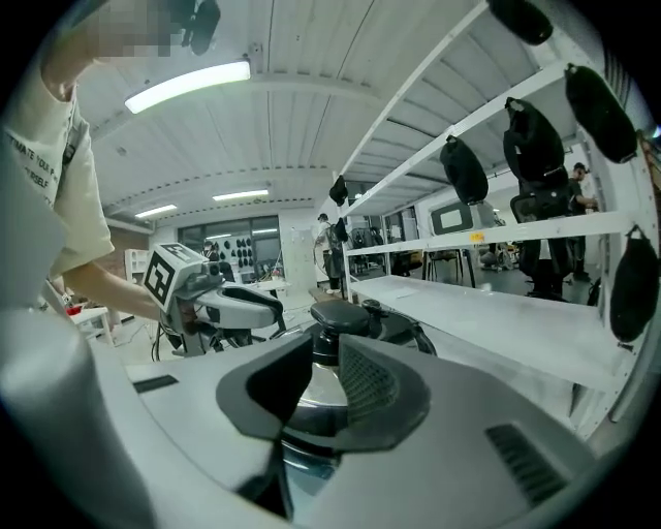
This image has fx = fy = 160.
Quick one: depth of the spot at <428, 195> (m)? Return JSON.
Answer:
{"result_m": 1.19}
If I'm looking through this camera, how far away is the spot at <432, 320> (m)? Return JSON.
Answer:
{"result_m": 0.70}
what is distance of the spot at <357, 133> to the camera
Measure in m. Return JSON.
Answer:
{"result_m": 2.10}
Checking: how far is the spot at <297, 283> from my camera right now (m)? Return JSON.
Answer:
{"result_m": 4.45}
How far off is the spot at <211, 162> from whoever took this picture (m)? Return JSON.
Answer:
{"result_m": 2.13}
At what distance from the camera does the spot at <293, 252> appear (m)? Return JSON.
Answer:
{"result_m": 4.46}
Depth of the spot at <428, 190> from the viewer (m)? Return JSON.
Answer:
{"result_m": 1.09}
